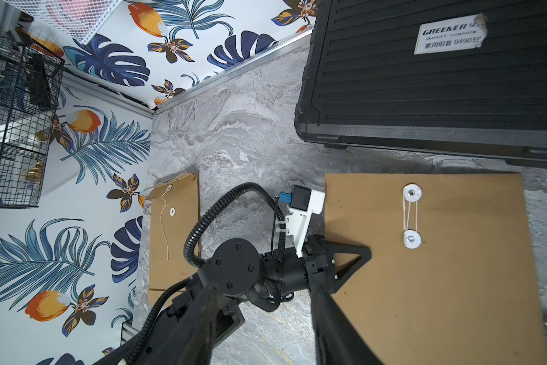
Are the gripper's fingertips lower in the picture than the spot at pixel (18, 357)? no
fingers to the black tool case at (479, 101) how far 12.4 inches
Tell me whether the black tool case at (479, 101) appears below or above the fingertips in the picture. above
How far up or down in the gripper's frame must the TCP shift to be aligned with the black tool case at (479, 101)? 2.2 inches up
